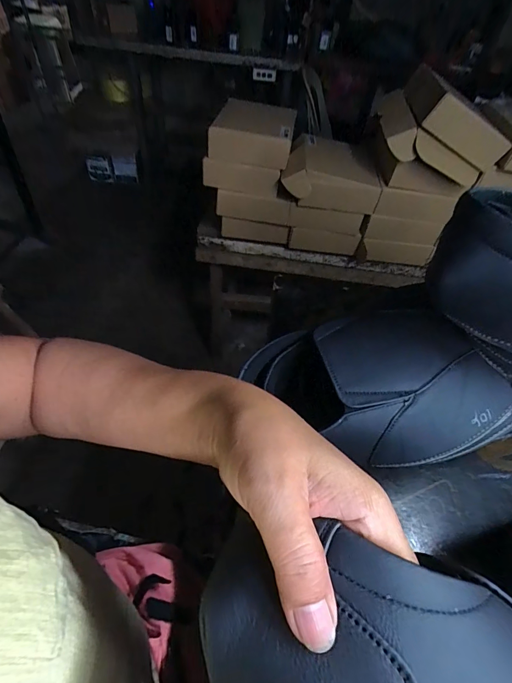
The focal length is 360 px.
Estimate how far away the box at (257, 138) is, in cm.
96.4
